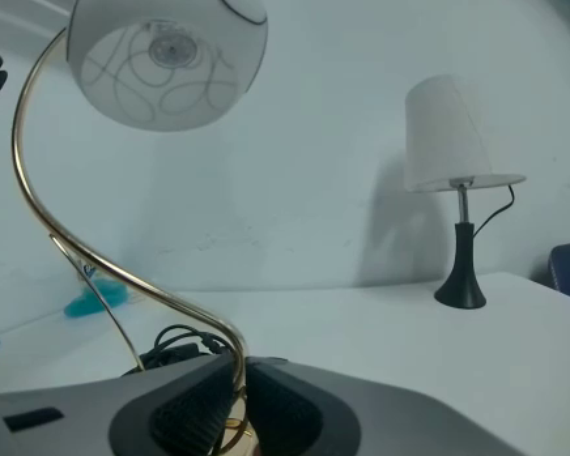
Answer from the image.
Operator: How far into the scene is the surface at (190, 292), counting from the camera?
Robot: About 48.1 centimetres.
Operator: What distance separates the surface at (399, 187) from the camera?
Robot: About 43.2 centimetres.
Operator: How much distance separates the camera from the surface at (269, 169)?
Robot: About 46.1 centimetres.
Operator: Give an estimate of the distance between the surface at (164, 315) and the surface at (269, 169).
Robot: About 40.5 centimetres.
